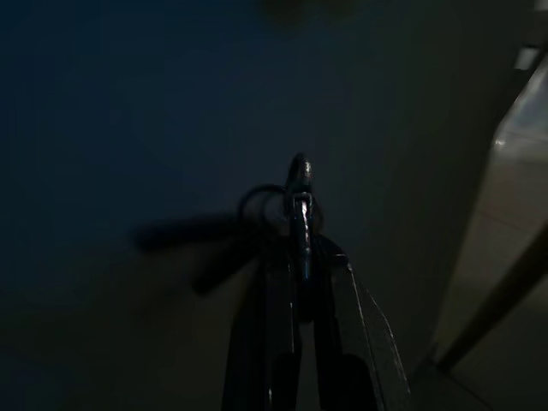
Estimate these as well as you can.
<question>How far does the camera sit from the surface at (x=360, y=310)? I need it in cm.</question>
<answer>Somewhere near 7.7 cm.</answer>
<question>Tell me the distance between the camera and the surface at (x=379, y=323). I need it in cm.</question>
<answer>Roughly 7.6 cm from the viewpoint.</answer>
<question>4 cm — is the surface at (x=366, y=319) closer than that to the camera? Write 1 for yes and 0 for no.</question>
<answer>0</answer>
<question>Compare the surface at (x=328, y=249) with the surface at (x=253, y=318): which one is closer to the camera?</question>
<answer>The surface at (x=253, y=318), by the look of it.</answer>
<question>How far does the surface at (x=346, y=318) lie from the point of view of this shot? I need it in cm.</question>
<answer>Estimated at 7.4 cm.</answer>
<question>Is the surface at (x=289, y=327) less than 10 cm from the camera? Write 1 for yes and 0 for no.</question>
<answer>1</answer>
